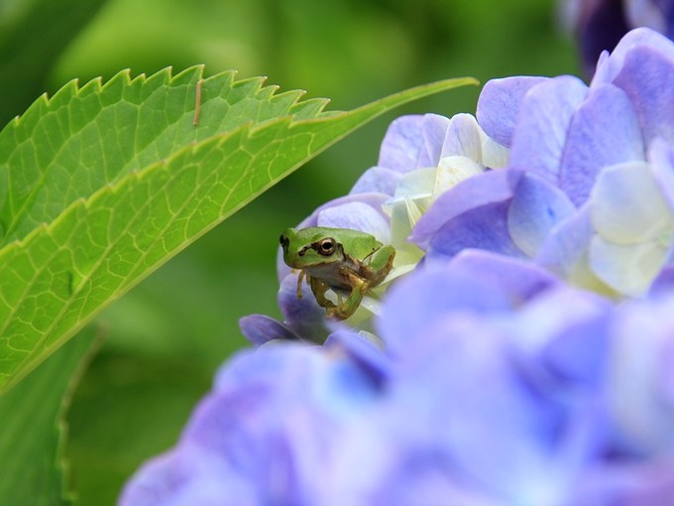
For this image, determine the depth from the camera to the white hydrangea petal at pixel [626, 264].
33 centimeters.
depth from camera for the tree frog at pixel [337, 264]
40 centimeters.
